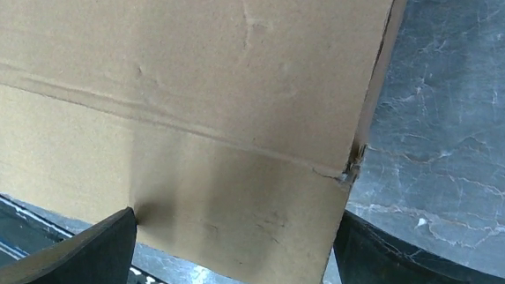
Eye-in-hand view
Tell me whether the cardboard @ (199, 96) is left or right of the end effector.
left
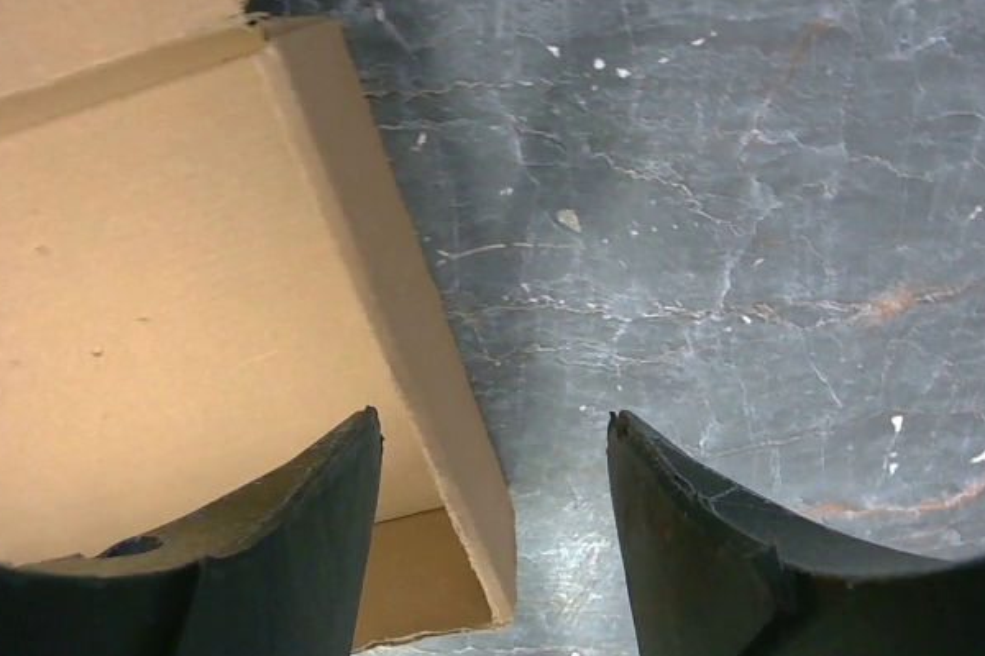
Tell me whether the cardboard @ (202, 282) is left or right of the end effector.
left
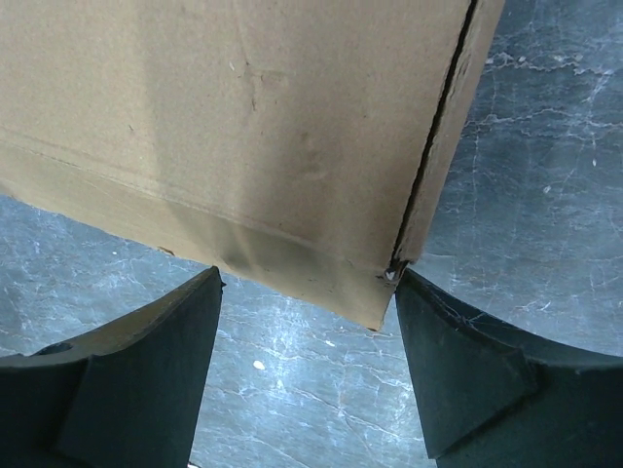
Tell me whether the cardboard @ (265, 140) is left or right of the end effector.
left
